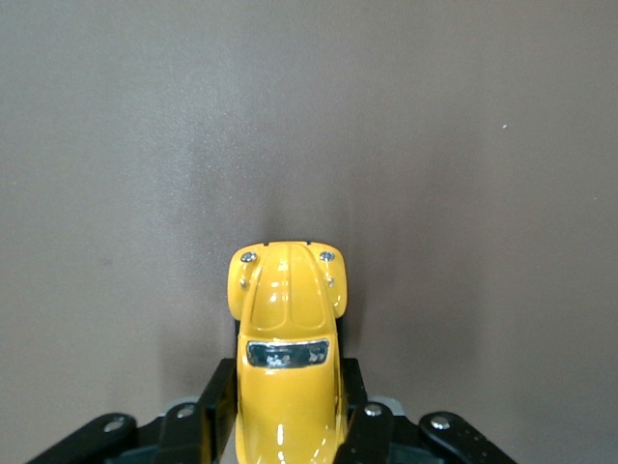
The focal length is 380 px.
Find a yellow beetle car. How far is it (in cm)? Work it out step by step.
Pixel: (286, 285)
Edge pixels: (238, 353), (339, 352)
Apparent size = √((339 - 238)² + (353 - 352)²) = 101 px
Actual size ≈ 3.8 cm
Distance from the camera = focal length · actual size / apparent size = 380 · 3.8 / 101 = 14.3 cm
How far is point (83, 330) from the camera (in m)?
0.16
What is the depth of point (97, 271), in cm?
15.8
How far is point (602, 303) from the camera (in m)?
0.18
